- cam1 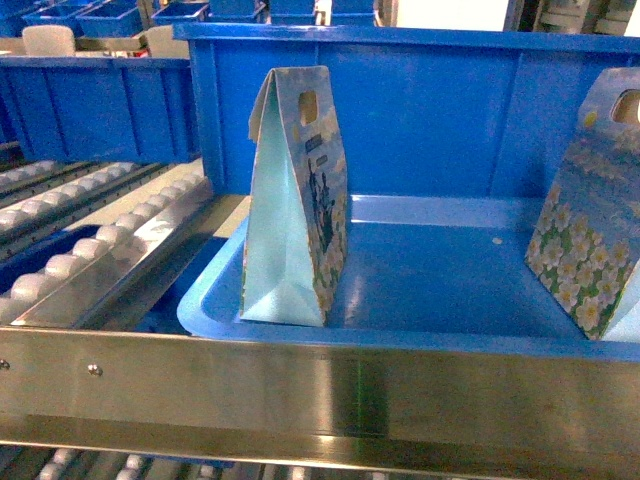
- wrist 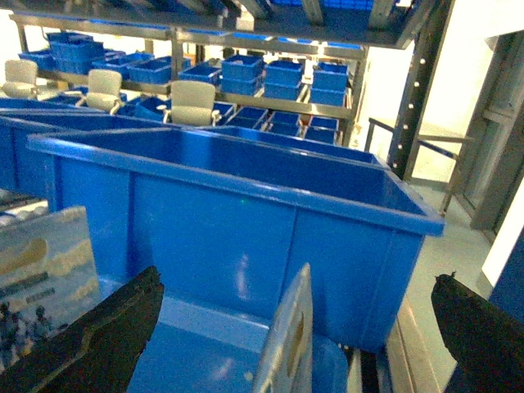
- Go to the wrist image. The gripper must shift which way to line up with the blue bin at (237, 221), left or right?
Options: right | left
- left
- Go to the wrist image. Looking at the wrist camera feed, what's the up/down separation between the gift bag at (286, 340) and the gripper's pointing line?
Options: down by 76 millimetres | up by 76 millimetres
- down by 76 millimetres
